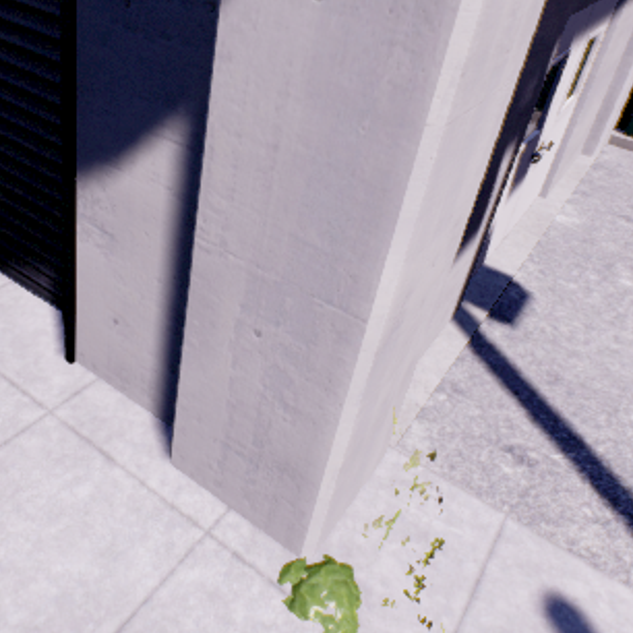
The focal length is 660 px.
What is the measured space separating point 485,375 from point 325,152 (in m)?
3.40

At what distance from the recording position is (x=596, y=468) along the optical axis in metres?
4.92

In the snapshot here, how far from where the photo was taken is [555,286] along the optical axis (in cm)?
675

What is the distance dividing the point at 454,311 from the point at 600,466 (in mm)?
1555

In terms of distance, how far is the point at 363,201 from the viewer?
2490mm

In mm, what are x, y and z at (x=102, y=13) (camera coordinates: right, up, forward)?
(-1038, 1473, 2945)

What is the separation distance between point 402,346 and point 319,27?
1.62 metres

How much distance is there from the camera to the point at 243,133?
2610 millimetres

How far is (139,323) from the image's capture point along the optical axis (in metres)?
3.87

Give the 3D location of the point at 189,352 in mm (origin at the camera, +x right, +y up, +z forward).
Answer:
(-671, -173, 3413)

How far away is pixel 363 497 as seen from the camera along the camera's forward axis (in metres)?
4.10

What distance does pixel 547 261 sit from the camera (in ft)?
23.4

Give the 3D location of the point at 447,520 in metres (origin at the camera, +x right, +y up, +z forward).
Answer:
(0.71, -1.13, 4.11)

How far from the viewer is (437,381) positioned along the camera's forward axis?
5.19m

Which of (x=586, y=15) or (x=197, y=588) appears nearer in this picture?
(x=197, y=588)

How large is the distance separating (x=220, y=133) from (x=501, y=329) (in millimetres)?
3940

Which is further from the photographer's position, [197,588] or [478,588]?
[478,588]

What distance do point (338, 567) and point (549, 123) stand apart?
4.72 metres

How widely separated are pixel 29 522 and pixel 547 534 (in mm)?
2998

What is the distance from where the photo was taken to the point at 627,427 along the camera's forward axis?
210 inches

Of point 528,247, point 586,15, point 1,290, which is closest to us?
point 1,290

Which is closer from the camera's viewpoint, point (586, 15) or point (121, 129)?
point (121, 129)

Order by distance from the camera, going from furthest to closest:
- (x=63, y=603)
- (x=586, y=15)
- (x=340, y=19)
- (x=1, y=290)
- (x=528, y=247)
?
1. (x=528, y=247)
2. (x=586, y=15)
3. (x=1, y=290)
4. (x=63, y=603)
5. (x=340, y=19)
